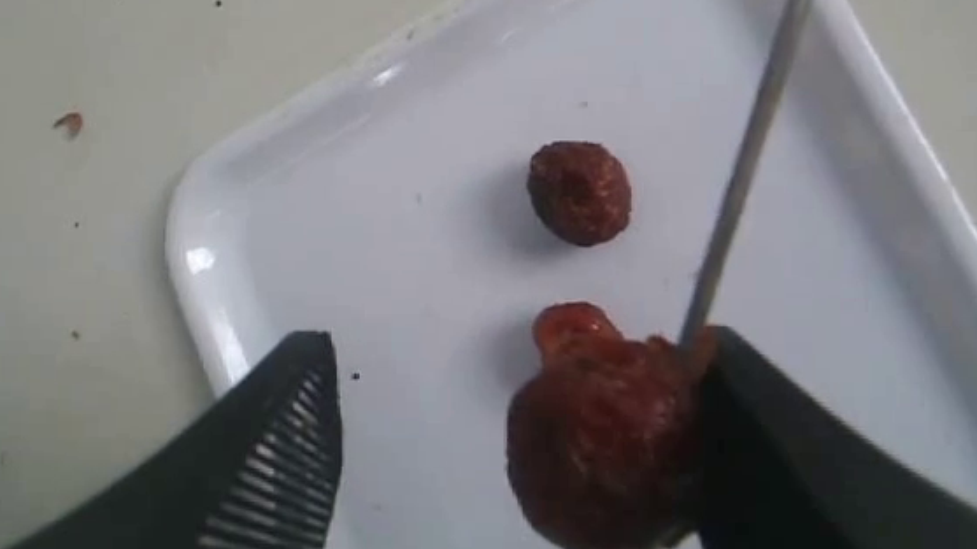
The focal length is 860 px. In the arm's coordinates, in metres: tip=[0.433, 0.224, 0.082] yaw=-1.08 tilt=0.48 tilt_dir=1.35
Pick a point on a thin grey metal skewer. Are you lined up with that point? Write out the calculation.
Thin grey metal skewer: at (786, 41)
Spot straight below the gripper: (647, 272)
Error right in the image ≈ 0.030 m
Error up in the image ≈ 0.056 m
Image right, in the arm's axes = (cos(yaw), sin(yaw)) = (cos(-1.08), sin(-1.08)) = (0.471, -0.882)
Image up, in the arm's axes = (-sin(yaw), cos(yaw)) = (0.882, 0.471)
Move = error right × image right + error up × image up = 0.030 × (0.471, -0.882) + 0.056 × (0.882, 0.471) = (0.064, 0.000) m
Goal = tip + move = (0.433, 0.224) + (0.064, 0.000) = (0.497, 0.224) m
Distance to move = √(0.064² + 0.000²) = 0.064 m
Lined up (within 0.02 m)? 0.064 ≥ 0.02, so no
